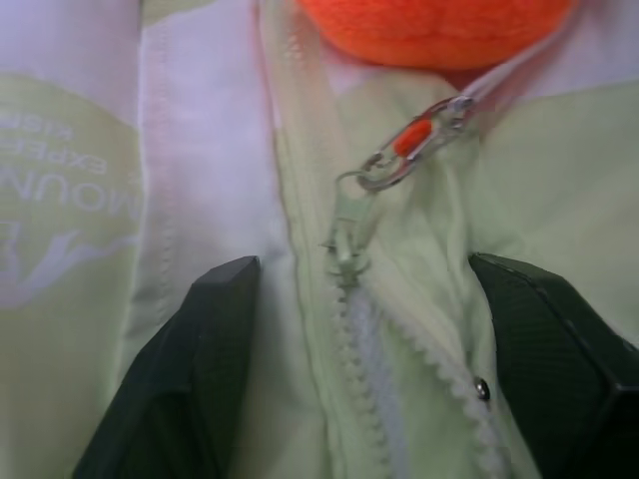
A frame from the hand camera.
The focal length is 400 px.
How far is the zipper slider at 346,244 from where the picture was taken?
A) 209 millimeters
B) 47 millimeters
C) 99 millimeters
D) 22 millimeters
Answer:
C
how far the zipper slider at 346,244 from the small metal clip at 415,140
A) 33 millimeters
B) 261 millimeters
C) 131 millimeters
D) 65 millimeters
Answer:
A
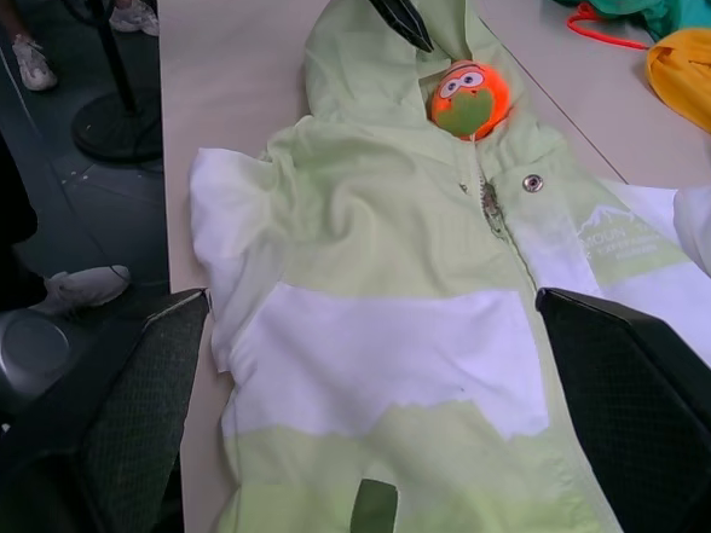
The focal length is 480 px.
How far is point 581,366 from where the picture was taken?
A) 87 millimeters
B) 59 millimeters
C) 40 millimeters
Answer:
A
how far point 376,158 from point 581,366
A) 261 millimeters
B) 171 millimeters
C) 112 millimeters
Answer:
A
